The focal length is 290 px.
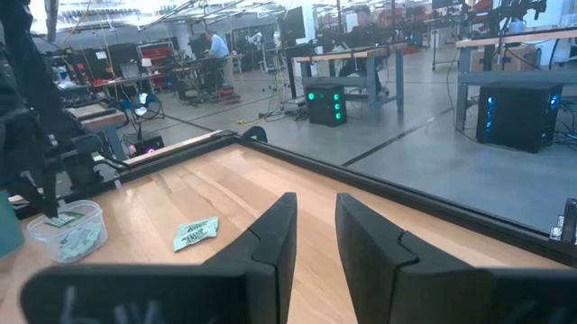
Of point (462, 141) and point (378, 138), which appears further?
point (378, 138)

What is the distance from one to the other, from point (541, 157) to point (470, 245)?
8.474 feet

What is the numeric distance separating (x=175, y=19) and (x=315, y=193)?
4871mm

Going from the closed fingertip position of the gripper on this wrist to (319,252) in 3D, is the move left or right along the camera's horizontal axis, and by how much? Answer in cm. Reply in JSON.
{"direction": "right", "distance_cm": 2.9}

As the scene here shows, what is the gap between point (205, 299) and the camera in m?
0.04

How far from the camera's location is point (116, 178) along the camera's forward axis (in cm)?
66.6

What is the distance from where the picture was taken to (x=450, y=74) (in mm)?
3582

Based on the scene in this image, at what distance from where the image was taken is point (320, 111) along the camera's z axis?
3.73 metres

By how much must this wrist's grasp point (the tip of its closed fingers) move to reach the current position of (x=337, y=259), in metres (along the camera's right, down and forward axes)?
(0.048, 0.097, 0.232)

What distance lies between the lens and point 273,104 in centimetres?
458.7

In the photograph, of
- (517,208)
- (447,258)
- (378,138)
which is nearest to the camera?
(447,258)

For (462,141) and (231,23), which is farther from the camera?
(231,23)

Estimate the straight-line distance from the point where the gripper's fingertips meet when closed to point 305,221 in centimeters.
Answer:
32.1

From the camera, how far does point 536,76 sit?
2440 mm

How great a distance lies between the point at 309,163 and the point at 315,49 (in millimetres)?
3072

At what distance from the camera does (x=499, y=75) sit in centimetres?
266.4

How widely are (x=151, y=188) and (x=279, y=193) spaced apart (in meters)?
0.30

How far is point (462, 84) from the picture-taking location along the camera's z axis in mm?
2920

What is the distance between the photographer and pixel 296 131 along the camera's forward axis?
3754mm

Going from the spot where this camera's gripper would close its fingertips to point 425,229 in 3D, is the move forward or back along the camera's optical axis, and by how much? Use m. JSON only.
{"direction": "forward", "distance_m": 0.254}

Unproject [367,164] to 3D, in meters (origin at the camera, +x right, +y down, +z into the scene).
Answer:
(0.706, 0.034, 2.581)

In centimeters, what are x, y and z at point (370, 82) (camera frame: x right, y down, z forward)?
(97.3, -90.8, 339.6)

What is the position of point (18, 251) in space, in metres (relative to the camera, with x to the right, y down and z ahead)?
(-0.438, 0.149, 0.473)

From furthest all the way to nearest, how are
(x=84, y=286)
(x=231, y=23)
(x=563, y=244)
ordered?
(x=231, y=23)
(x=563, y=244)
(x=84, y=286)

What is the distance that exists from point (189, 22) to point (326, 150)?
10.382 ft

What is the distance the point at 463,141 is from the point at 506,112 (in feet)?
1.31

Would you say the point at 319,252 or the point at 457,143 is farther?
the point at 457,143
